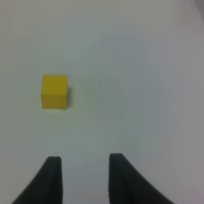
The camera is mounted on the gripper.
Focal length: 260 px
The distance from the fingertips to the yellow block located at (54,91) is 279 millimeters.
